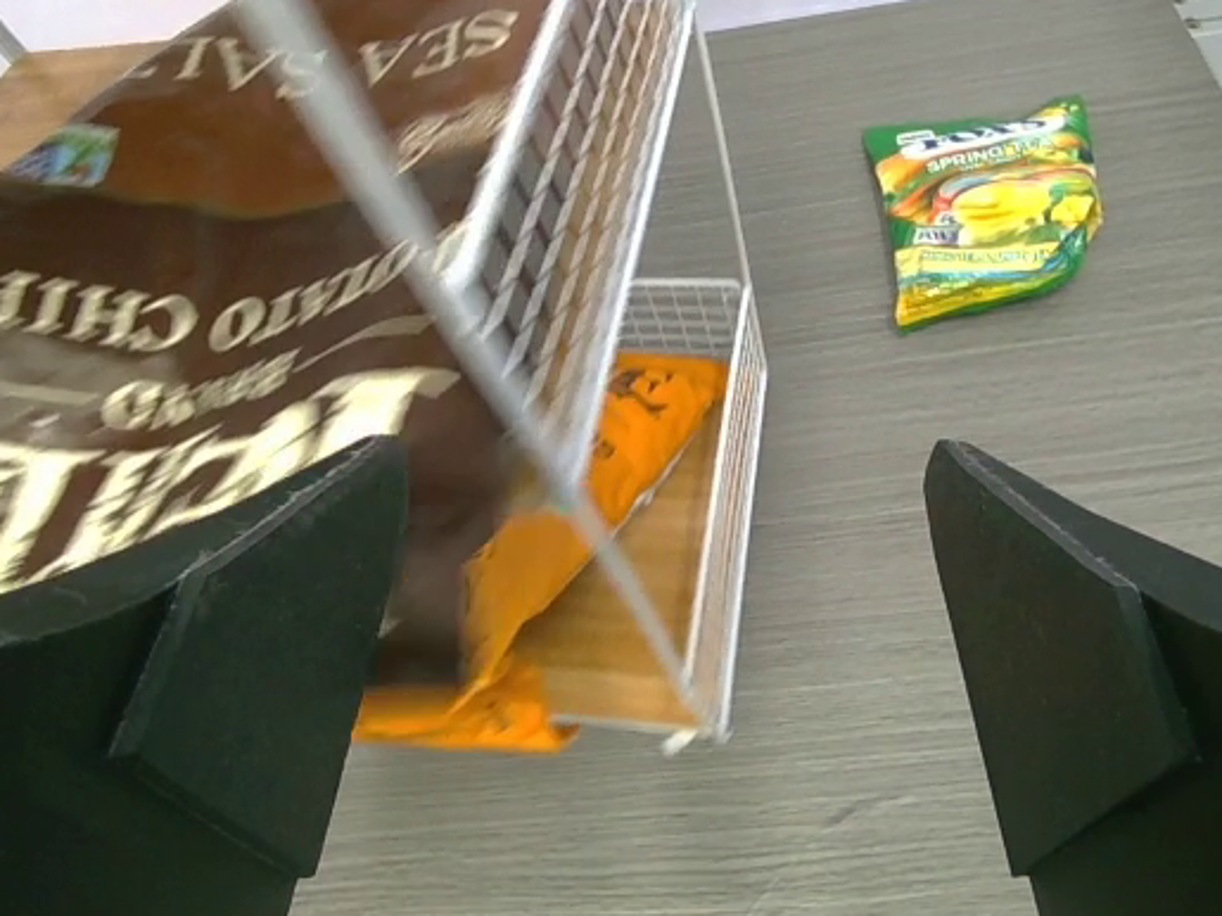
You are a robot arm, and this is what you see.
Operator: How far back from the lens is the small green-yellow bag near x=983, y=212? Tell me briefly.
Robot: The depth is 51.9 cm.
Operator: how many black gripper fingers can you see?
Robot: there are two black gripper fingers.
Operator: will need to grip the small green-yellow bag near x=983, y=212, how wide is it
Tell me briefly.
Robot: Probably around 11.6 cm.
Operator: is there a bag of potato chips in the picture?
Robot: yes, there's a big brown bag of potato chips on the left.
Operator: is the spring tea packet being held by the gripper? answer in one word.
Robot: no
